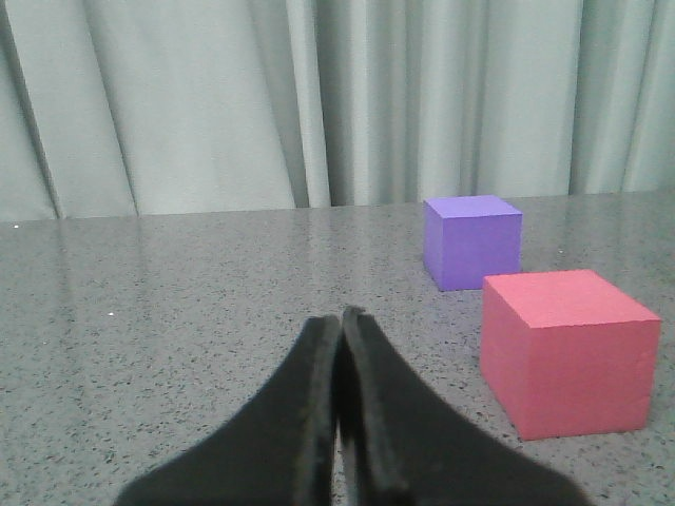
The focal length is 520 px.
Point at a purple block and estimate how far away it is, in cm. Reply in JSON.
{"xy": [471, 232], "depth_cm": 38.8}
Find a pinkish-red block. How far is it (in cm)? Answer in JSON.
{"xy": [567, 343], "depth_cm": 22.9}
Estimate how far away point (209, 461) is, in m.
0.06
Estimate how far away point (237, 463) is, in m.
0.06
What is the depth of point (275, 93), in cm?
63.5
